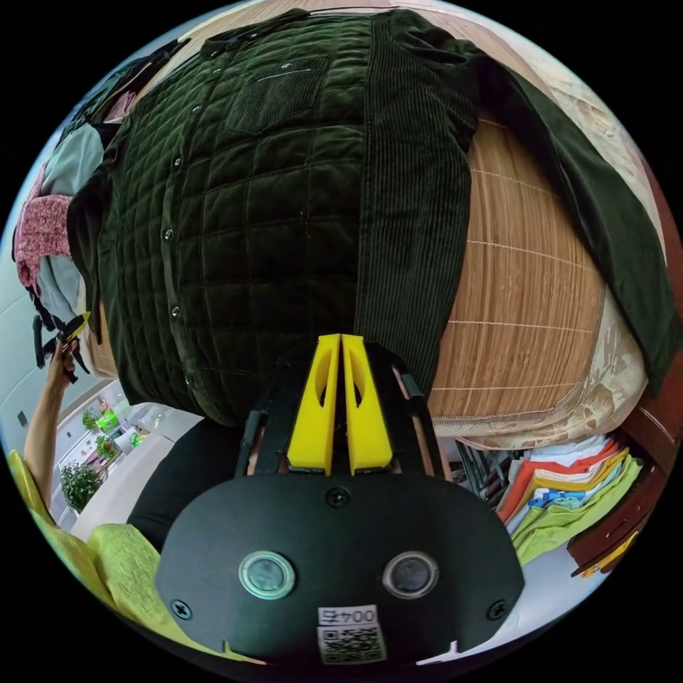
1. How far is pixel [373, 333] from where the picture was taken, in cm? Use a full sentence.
Along the camera's viewing axis, pixel [373, 333] is 15.8 cm out.
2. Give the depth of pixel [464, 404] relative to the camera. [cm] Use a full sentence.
The camera sees pixel [464, 404] at a depth of 18.7 cm.
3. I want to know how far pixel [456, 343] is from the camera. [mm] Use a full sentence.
The z-distance from the camera to pixel [456, 343] is 168 mm.
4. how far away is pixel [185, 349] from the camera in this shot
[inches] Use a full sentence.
From the lens, pixel [185, 349] is about 8.1 in away.
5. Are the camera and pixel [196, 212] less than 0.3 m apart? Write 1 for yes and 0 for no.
1
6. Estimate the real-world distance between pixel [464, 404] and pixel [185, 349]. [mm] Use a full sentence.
The 3D distance between pixel [464, 404] and pixel [185, 349] comes to 338 mm.
